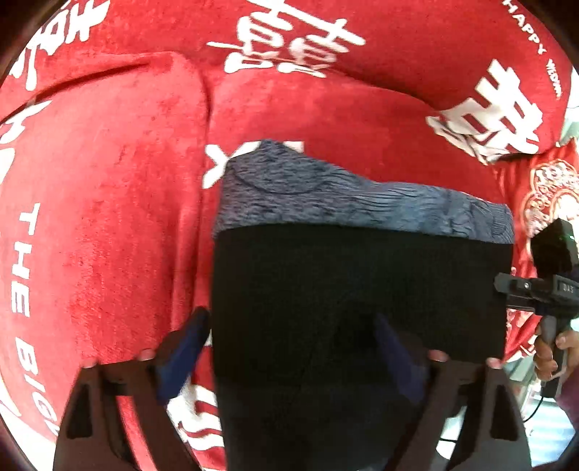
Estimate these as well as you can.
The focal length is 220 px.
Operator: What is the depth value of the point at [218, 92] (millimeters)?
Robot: 212 mm.
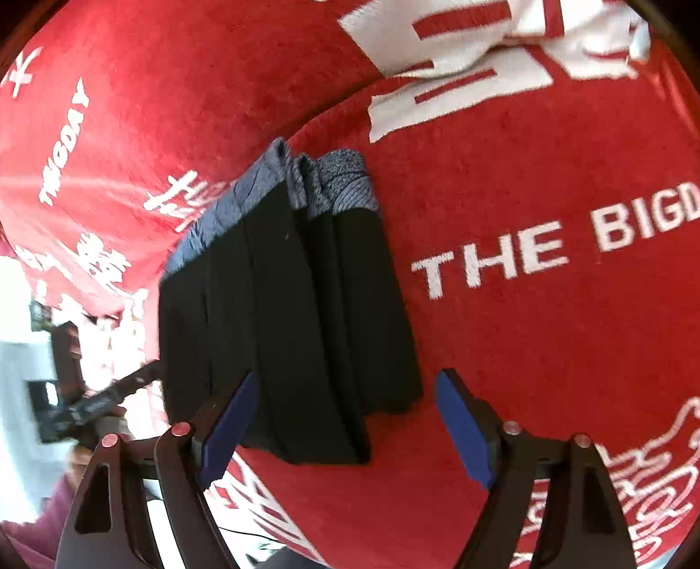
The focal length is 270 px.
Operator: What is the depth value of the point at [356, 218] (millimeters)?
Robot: 153 mm.
